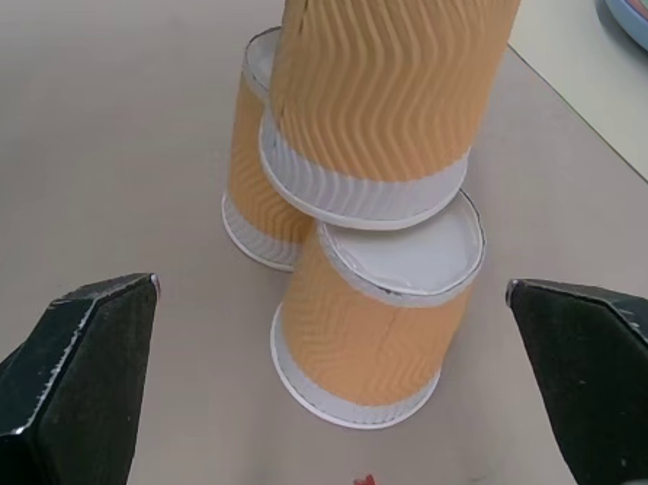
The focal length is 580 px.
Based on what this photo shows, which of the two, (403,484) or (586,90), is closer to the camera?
(403,484)

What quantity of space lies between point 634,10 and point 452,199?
10.81 inches

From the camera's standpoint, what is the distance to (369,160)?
0.546 ft

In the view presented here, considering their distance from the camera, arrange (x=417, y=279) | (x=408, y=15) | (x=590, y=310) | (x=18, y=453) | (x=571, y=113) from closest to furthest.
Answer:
(x=18, y=453)
(x=590, y=310)
(x=408, y=15)
(x=417, y=279)
(x=571, y=113)

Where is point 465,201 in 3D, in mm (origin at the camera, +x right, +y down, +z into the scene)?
(50, -14, 205)

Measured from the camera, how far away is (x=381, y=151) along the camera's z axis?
16.4 cm

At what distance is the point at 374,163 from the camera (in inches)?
6.56

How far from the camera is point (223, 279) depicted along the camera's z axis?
260 mm

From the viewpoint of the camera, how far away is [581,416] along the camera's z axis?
0.266 feet

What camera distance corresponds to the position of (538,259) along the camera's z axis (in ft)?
0.957

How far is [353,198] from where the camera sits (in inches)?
6.87

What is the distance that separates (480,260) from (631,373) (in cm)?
12.3

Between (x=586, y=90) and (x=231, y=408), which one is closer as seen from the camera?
(x=231, y=408)

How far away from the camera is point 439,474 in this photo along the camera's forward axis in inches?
8.44

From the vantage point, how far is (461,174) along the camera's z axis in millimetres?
189

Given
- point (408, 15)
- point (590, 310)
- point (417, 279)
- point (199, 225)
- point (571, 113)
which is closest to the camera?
point (590, 310)

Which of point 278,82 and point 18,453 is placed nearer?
point 18,453

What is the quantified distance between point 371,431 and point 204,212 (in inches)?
5.21

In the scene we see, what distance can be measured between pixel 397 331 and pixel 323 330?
0.028 m

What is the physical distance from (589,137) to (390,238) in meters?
0.235

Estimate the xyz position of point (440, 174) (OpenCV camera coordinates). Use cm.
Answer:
(3.5, -2.0, 17.7)

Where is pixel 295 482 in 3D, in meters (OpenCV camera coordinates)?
(-0.010, 0.088, 0.207)

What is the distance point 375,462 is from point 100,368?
0.166 m
